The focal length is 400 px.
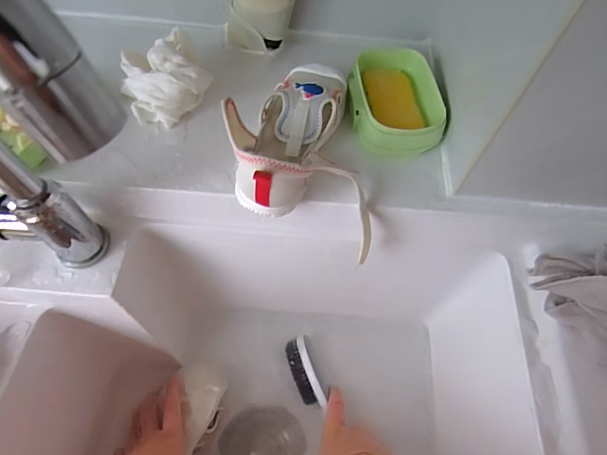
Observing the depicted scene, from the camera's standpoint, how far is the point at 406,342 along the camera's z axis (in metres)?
0.499

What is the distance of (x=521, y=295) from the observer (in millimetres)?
374

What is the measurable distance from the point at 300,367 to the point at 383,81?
0.352 m

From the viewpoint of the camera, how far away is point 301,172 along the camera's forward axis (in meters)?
0.318

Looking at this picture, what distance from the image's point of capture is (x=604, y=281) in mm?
326

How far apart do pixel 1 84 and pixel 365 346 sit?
49.3 centimetres

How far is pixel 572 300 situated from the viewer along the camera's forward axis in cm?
35.1

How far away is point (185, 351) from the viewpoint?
513 millimetres

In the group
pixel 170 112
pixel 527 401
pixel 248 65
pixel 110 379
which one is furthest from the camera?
pixel 110 379

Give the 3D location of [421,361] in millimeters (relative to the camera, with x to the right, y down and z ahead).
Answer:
(148, 169, 499)

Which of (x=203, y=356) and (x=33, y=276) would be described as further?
(x=203, y=356)

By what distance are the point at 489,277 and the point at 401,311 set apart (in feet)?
0.422

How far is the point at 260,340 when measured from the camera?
53.7 cm

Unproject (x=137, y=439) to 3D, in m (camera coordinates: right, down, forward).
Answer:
(-0.188, 0.240, 0.449)

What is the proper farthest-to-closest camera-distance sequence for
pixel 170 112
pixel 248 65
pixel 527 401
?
pixel 248 65
pixel 170 112
pixel 527 401

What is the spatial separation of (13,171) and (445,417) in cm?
48.8

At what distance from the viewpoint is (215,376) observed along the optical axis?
0.494m

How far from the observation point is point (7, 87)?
0.086 m

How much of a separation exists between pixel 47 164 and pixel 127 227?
0.089 metres

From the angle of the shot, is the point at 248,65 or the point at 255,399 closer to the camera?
the point at 248,65

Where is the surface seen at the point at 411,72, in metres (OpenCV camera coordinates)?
(0.115, -0.166, 0.425)

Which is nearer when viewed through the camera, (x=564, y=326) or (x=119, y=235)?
(x=564, y=326)

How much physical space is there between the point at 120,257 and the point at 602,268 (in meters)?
0.449
